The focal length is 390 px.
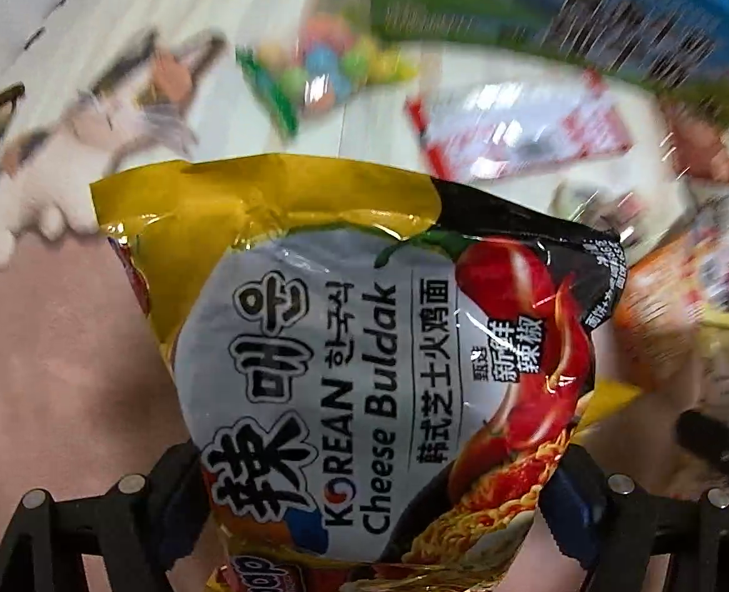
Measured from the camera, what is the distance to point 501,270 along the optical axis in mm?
77

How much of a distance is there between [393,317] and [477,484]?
0.139 ft

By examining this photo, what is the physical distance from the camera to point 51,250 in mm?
212

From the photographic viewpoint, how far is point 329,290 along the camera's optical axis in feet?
0.253

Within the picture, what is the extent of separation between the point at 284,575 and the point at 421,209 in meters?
0.097

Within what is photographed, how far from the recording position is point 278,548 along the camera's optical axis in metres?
0.077

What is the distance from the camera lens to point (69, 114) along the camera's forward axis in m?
0.215

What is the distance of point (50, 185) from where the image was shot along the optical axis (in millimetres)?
209

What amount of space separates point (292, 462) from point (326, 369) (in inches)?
0.87

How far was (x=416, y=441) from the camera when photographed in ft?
0.246

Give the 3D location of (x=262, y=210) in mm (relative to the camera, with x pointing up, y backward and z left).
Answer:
(18, -78, 22)

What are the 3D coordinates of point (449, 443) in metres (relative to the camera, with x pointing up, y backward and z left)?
(-0.031, -0.075, -0.018)

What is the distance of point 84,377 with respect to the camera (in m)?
0.201

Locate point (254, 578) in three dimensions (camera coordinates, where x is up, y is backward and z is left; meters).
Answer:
(-0.075, -0.079, 0.030)

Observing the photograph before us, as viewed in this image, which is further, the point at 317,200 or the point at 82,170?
the point at 82,170

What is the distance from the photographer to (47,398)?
0.645 feet

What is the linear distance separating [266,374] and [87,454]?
0.221 meters

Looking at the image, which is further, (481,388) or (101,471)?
(101,471)

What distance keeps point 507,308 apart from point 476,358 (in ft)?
0.040

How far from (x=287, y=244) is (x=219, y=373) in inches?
1.21
